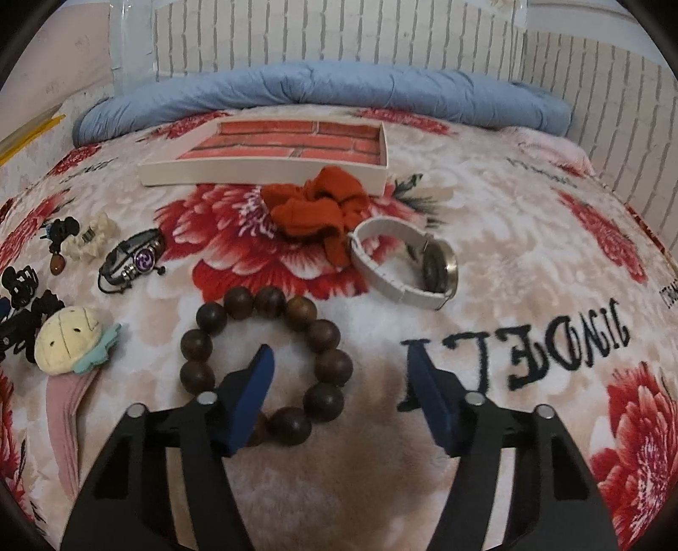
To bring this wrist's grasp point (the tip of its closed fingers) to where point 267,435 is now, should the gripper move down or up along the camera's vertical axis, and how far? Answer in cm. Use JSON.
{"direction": "down", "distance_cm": 3.4}

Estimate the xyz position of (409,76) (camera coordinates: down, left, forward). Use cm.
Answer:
(-64.5, -22.5, 63.1)

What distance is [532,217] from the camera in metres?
0.269

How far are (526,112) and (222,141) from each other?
0.929m

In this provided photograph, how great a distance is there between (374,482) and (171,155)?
0.462 meters

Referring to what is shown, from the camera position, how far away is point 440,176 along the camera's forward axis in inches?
12.60

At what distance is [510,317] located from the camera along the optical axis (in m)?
0.161

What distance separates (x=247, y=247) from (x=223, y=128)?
1.294 ft

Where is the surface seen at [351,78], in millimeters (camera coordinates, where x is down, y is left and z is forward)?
(-595, -36, 613)

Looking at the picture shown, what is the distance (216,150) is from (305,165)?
22.0 cm

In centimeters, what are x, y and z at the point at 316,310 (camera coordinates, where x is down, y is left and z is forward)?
(1.8, 1.3, 14.9)

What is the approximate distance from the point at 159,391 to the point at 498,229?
32.0cm

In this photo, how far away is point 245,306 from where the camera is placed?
0.144 m

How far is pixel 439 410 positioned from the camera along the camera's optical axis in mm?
72

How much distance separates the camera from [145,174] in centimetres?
25.9

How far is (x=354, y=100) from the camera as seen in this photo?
642 millimetres

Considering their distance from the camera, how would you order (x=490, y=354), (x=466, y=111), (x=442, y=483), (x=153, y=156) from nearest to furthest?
(x=442, y=483) < (x=490, y=354) < (x=153, y=156) < (x=466, y=111)

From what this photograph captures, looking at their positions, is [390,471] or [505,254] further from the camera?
[505,254]

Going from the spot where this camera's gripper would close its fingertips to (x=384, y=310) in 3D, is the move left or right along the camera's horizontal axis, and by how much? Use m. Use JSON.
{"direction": "right", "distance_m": 0.028}

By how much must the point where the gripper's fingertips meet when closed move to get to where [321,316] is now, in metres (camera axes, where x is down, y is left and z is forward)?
(-0.013, 0.012, 0.028)

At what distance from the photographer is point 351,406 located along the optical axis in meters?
0.117

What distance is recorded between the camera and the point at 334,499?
8.1cm

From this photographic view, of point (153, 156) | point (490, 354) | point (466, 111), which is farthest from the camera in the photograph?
point (466, 111)

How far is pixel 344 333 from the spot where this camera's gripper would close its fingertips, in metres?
0.021

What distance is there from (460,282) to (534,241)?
136 millimetres

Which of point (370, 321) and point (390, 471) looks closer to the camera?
point (390, 471)

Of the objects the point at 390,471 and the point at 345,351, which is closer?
the point at 390,471
